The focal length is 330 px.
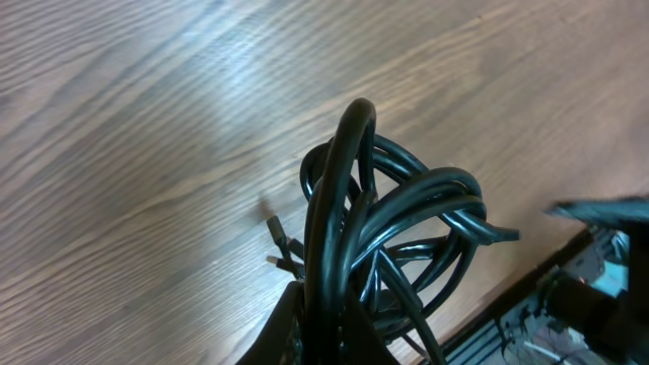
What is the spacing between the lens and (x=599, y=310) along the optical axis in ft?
1.270

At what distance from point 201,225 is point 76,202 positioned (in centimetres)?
10.1

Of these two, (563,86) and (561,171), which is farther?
(561,171)

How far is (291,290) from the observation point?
0.279 feet

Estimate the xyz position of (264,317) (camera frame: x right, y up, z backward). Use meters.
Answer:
(-0.066, -0.145, -0.353)

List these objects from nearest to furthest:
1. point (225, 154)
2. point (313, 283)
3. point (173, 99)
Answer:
point (313, 283)
point (173, 99)
point (225, 154)

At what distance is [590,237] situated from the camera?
0.496 meters

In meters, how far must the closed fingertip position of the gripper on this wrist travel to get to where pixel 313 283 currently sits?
0.019

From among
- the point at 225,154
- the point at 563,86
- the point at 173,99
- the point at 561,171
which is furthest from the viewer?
the point at 561,171

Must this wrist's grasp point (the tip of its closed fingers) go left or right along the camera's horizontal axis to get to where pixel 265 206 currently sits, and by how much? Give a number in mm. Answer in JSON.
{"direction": "left", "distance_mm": 59}

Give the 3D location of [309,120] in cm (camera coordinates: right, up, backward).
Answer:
(-1.6, 6.2, -32.6)

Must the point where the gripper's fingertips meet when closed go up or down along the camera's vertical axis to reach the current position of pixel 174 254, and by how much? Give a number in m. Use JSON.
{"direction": "down", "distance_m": 0.034}

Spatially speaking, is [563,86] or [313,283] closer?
[313,283]

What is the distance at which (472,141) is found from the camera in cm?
39.9

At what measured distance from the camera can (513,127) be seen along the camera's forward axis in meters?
0.417

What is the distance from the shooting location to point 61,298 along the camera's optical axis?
28.3 cm

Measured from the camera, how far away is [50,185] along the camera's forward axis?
0.264 m

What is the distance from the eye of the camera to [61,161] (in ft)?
0.865

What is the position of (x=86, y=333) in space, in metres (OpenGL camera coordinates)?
(-0.216, -0.136, -0.295)

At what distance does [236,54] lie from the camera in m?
0.292

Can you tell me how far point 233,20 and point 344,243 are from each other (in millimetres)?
269

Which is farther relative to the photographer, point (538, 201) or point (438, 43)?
point (538, 201)

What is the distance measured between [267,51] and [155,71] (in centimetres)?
9.6

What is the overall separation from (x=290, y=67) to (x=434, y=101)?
0.550ft

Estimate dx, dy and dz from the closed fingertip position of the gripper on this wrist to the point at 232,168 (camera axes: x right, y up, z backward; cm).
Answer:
(-8.6, 4.7, -21.5)

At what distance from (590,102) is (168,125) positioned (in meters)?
0.538

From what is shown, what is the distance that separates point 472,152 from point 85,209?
40.7cm
